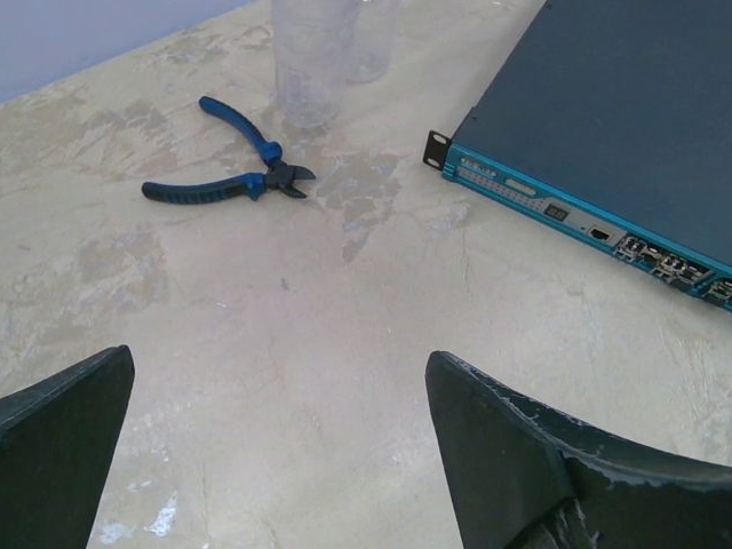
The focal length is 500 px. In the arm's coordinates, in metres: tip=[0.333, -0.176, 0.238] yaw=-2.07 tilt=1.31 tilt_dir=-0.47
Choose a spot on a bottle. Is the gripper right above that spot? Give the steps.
Bottle: at (311, 22)
Spot straight below the gripper: (320, 455)
Gap right in the picture ≈ 0.005 m
Gap up in the picture ≈ 0.270 m
Picture right, in the arm's axes = (cos(yaw), sin(yaw)) = (cos(-2.07), sin(-2.07)) = (-0.479, -0.878)
Picture up, in the arm's axes = (-sin(yaw), cos(yaw)) = (0.878, -0.479)
Move = gap right × picture right + gap up × picture up = 0.005 × (-0.479, -0.878) + 0.270 × (0.878, -0.479) = (0.235, -0.134) m
Goal = tip + move = (0.333, -0.176) + (0.235, -0.134) = (0.568, -0.310) m
Length of the move = √(0.235² + (-0.134)²) = 0.271 m
Lined up (within 0.02 m)? 0.271 ≥ 0.02, so no
